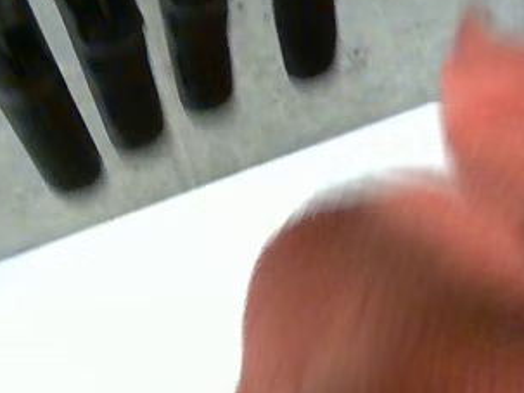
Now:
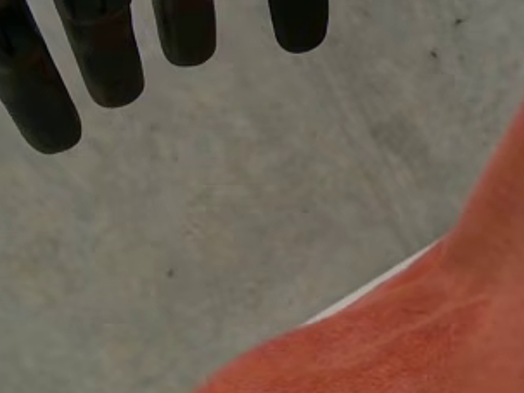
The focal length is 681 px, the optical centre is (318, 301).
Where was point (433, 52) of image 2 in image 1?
[239, 3]
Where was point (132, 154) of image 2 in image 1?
out of view
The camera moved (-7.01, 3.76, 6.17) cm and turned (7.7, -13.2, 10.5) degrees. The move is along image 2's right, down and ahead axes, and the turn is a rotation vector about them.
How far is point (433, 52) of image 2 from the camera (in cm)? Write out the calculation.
In image 1: (239, 3)
Lens distortion: small
Corrected for the turn = (239, 3) rotated by (-7.7, 13.2, -10.5) degrees = (354, 112)
Disparity in x = 354 - 433 = -79 px
Pixels from centre = 354 - 318 = 36 px
Depth = (focal length * move right - pixels from centre * move ahead) / disparity = (681 * (-7.01) - 36 * 6.17) / (-79) = (-4773.81 - 222.12) / (-79) = -4995.93 / (-79) = 63.2 cm
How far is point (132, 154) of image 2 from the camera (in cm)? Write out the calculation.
In image 1: out of view, so can't triangulate
Estimated depth: about 56.6 cm
